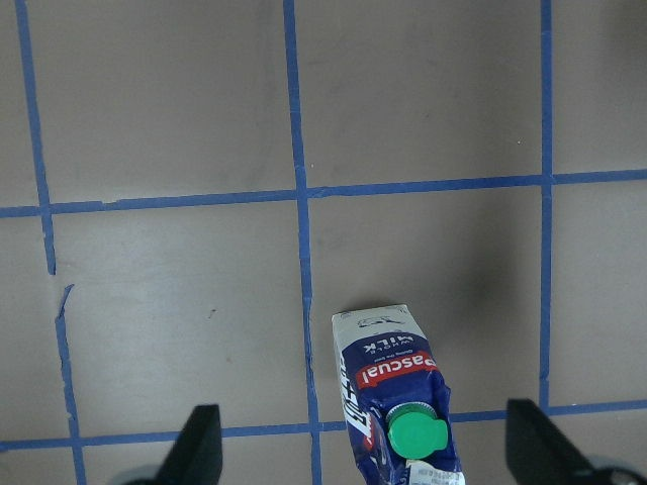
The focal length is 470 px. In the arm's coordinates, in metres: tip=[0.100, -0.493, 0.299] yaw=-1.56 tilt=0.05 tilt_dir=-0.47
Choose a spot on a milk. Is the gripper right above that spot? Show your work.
Milk: pixel (388, 389)
Going straight down, the gripper lands at: (332, 279)
Offset right in the image: about 0.029 m
Offset up in the image: about -0.043 m
Image right, in the arm's axes = (cos(yaw), sin(yaw)) = (cos(-1.56), sin(-1.56)) = (0.011, -1.000)
Image up, in the arm's axes = (-sin(yaw), cos(yaw)) = (1.000, 0.011)
Move = offset right * image right + offset up * image up = 0.029 * (0.011, -1.000) + (-0.043) * (1.000, 0.011) = (-0.043, -0.029) m
Goal = tip + move = (0.100, -0.493) + (-0.043, -0.029) = (0.057, -0.522) m
Length of the move = sqrt((-0.043)^2 + (-0.029)^2) = 0.052 m
Lined up (within 0.02 m)? 0.052 >= 0.02, so no
